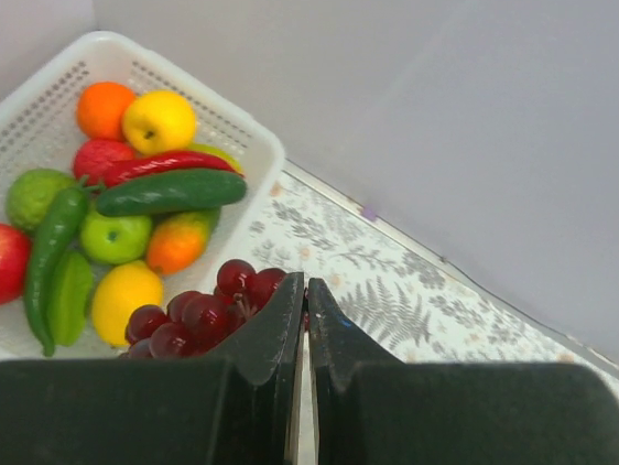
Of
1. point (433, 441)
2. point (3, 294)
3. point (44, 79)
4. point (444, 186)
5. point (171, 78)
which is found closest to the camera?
point (433, 441)

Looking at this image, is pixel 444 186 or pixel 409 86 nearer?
pixel 409 86

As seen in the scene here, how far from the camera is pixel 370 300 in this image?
24.29 inches

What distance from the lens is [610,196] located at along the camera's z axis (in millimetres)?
486

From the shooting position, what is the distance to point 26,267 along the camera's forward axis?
412 mm

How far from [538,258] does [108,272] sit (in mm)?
568

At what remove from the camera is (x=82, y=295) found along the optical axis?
0.437 metres

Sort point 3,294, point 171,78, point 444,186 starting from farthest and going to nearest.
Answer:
point 444,186, point 171,78, point 3,294

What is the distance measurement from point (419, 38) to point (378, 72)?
0.063m

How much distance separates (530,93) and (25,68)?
1.839ft

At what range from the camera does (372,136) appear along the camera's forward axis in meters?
0.560

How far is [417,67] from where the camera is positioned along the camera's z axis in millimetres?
454

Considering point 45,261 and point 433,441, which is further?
point 45,261

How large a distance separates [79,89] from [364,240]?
0.418 m

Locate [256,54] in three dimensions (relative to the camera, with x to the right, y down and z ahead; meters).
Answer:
(-0.065, -0.217, 0.526)

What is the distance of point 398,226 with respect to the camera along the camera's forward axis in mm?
690

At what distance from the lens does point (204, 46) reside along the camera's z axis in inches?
21.54

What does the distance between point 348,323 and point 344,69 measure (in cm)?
44.7

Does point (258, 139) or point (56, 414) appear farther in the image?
point (258, 139)

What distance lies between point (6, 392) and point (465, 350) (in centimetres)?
68.8

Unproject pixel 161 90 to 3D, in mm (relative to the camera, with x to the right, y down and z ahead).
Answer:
(-169, -161, 491)

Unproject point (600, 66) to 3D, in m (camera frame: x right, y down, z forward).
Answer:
(0.259, -0.147, 0.379)

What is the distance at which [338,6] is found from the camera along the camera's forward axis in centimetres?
43.3
